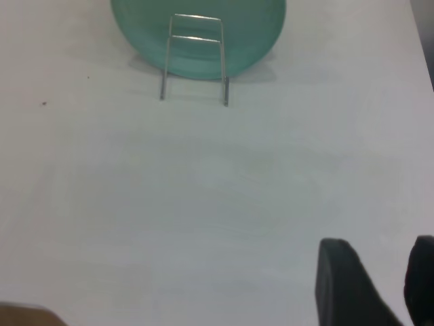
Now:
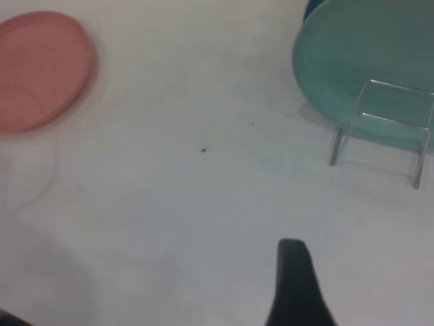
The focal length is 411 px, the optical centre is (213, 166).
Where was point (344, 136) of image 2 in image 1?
[168, 78]
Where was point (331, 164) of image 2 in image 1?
[161, 98]
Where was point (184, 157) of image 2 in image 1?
[26, 110]
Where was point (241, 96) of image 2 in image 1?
[75, 56]
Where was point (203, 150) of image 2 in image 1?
[44, 103]
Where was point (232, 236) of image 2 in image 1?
[84, 165]
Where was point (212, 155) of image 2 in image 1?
[55, 105]
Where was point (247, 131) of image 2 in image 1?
[85, 83]
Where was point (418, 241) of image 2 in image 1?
[233, 141]
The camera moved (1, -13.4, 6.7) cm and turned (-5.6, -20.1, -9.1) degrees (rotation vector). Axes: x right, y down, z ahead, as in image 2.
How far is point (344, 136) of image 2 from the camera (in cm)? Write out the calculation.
Match in image 1: (168, 78)
Lens distortion: small
Corrected for the turn = (168, 78) rotated by (5.6, 20.1, 9.1) degrees = (334, 37)
Shift in y = 37 - 136 = -99 px
Pixels from centre = 37 - 166 = -129 px
Depth = (focal length * move down - pixels from centre * move ahead) / shift = (411 * (-13.4) - (-129) * 6.7) / (-99) = (-5507.4 - (-864.3)) / (-99) = -4643.1 / (-99) = 46.9 cm
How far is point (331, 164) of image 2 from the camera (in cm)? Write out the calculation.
Match in image 1: (161, 98)
Lens distortion: small
Corrected for the turn = (161, 98) rotated by (5.6, 20.1, 9.1) degrees = (323, 58)
Shift in y = 58 - 164 = -106 px
Pixels from centre = 58 - 166 = -108 px
Depth = (focal length * move down - pixels from centre * move ahead) / shift = (411 * (-13.4) - (-108) * 6.7) / (-106) = (-5507.4 - (-723.6)) / (-106) = -4783.8 / (-106) = 45.1 cm
